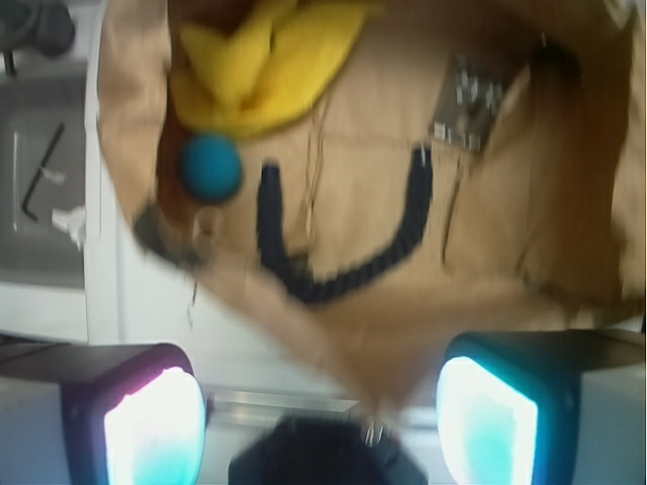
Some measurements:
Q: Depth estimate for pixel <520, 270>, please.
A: 0.231 m
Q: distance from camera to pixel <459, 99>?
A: 0.233 m
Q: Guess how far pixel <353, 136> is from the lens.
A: 0.251 m
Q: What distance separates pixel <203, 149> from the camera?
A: 0.227 m
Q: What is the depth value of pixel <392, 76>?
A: 0.247 m
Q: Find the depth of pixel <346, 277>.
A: 0.246 m
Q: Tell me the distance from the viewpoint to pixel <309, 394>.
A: 0.256 m
